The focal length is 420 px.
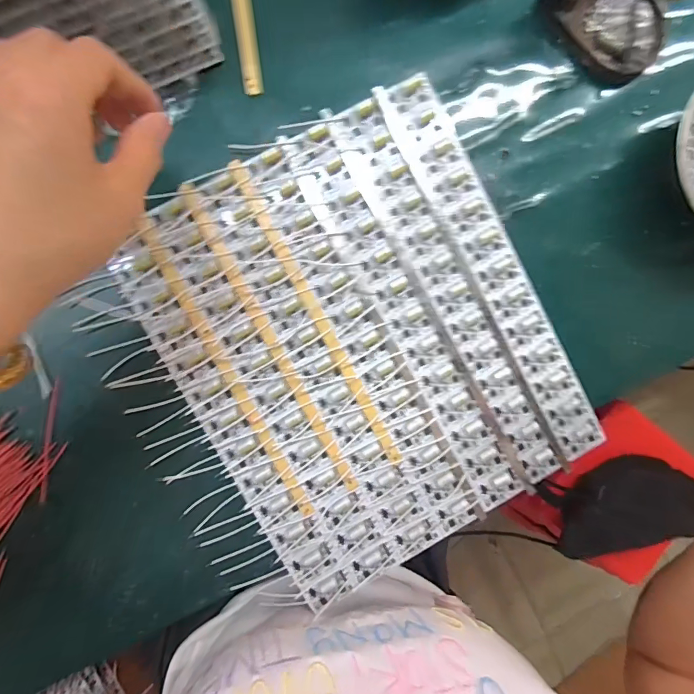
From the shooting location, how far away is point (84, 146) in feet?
0.534

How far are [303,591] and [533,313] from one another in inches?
9.91

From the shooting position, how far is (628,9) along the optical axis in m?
0.301

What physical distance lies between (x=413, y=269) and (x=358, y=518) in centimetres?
17.8

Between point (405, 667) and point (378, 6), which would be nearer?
point (405, 667)

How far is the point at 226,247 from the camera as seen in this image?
27.8 centimetres

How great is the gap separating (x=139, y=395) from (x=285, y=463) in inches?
4.17

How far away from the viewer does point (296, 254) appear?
28.4 centimetres

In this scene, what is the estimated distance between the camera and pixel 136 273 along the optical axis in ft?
0.900

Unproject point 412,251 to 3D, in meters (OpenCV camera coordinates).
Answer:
(0.045, -0.066, 0.292)

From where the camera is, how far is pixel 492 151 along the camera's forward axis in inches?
11.71

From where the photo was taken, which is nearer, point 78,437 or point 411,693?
point 411,693

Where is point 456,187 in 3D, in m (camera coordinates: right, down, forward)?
(0.076, -0.111, 0.293)

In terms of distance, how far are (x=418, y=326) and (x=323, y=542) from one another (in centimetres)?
16.4

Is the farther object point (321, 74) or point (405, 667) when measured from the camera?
point (321, 74)

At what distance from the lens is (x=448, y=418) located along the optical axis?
0.300m

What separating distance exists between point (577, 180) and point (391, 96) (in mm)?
147

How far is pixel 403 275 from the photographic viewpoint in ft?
0.957

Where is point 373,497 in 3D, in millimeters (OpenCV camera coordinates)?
(18, 105, 296)

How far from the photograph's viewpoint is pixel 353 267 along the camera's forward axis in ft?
0.944
